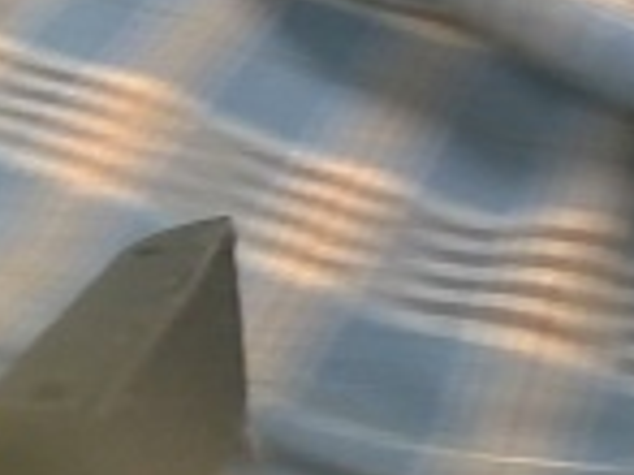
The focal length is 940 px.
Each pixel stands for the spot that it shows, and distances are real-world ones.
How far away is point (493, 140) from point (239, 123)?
0.036m

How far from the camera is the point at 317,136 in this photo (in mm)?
133

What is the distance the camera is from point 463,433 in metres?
0.111

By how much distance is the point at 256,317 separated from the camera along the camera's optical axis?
0.400 feet

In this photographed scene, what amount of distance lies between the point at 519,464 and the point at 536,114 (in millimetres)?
48

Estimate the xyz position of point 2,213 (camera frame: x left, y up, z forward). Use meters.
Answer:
(0.041, 0.003, 0.131)

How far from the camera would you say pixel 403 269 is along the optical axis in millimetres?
122

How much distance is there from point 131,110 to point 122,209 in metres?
0.016

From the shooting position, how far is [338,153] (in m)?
0.131

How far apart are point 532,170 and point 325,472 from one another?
0.157 ft

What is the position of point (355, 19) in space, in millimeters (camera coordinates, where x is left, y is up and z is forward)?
(-6, 32, 139)

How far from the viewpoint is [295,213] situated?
0.419ft

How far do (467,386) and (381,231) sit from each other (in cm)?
2.4

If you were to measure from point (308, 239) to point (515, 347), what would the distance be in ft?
0.101

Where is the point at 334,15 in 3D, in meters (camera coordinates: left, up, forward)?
(-0.003, 0.033, 0.141)

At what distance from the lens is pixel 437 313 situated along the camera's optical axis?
11.9cm

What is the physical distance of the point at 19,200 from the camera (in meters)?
0.132

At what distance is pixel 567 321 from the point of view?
116 mm
